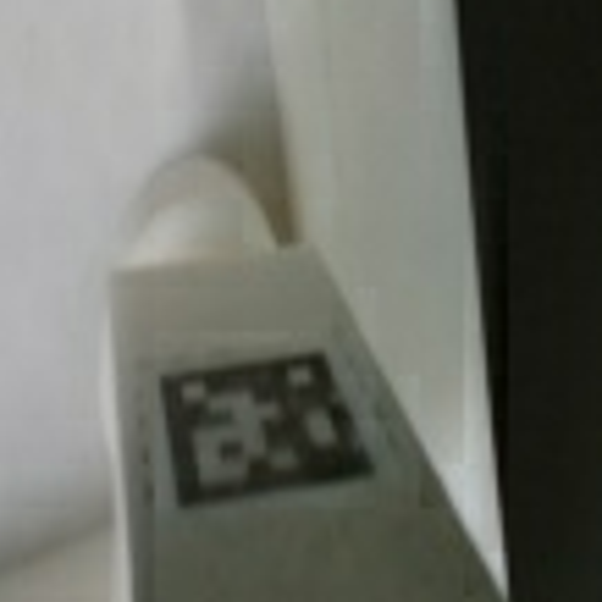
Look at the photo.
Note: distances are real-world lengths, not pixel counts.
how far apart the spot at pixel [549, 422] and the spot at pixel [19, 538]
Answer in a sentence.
Going straight from the spot at pixel [549, 422] to the spot at pixel [19, 538] covers 10.5 cm.
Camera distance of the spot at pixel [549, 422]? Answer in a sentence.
The distance from the camera to the spot at pixel [549, 422] is 17.8 cm.
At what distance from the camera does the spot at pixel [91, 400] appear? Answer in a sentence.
Looking through the camera, the spot at pixel [91, 400] is about 16.3 cm away.
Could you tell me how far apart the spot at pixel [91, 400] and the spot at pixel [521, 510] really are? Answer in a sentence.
The distance of the spot at pixel [91, 400] from the spot at pixel [521, 510] is about 8.7 cm.
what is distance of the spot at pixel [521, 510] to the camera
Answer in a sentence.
From where the picture was taken, the spot at pixel [521, 510] is about 17.9 cm away.
